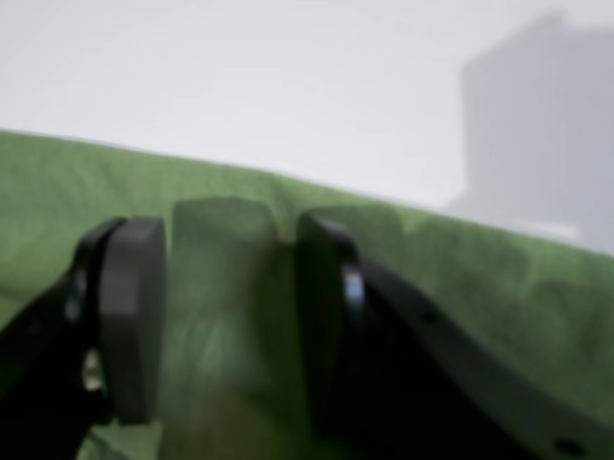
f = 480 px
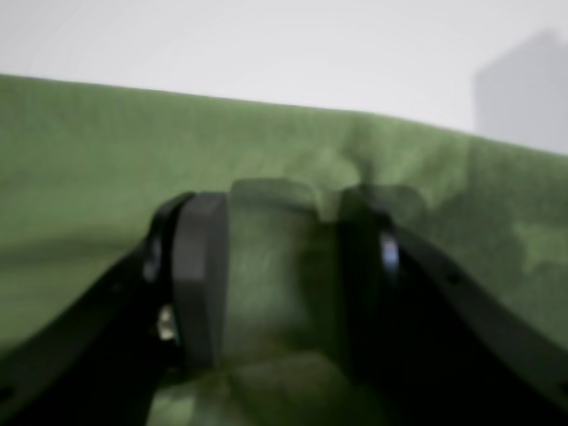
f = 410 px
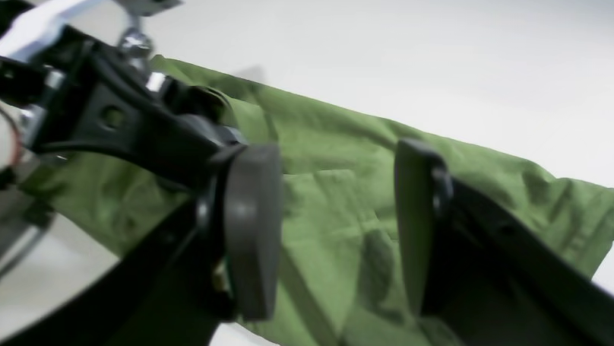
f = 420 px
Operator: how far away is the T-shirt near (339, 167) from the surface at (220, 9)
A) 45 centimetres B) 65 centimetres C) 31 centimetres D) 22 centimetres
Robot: D
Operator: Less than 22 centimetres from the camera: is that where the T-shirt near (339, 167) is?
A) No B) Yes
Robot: A
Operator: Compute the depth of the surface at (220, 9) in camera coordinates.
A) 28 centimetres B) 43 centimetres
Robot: B
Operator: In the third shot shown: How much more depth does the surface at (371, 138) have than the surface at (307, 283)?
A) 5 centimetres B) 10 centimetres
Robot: A
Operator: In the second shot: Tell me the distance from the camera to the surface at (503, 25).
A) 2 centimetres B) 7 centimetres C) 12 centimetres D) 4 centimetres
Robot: C
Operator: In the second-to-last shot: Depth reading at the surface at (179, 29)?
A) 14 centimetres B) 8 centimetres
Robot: A
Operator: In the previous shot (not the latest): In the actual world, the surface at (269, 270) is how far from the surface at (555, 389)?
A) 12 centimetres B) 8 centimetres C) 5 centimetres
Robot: B
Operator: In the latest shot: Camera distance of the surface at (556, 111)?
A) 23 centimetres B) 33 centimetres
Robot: B
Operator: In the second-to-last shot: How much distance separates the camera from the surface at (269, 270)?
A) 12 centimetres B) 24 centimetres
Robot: A
